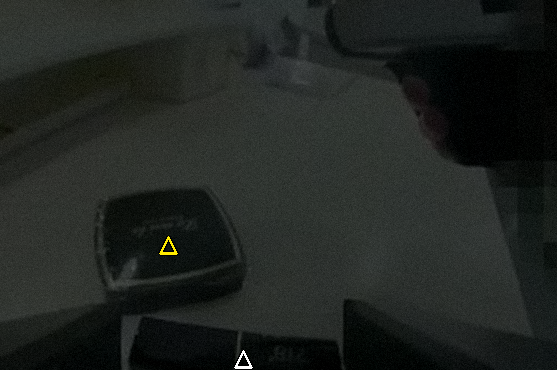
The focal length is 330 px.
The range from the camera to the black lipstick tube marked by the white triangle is 10.4 cm.
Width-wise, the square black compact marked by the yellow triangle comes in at 6.6 cm.
